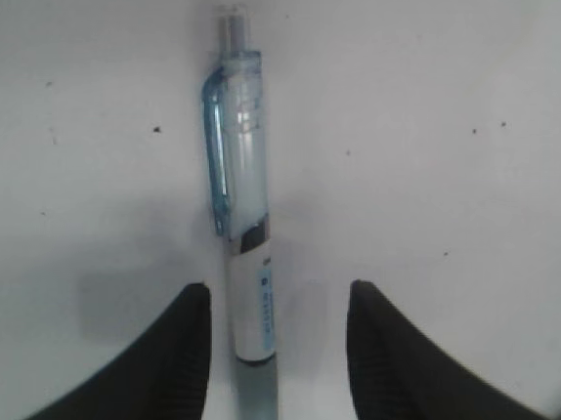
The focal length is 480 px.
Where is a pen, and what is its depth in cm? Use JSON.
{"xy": [233, 90], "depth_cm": 11.9}
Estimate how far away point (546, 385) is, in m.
0.159
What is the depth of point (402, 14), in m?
0.128
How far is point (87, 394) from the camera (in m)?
0.073
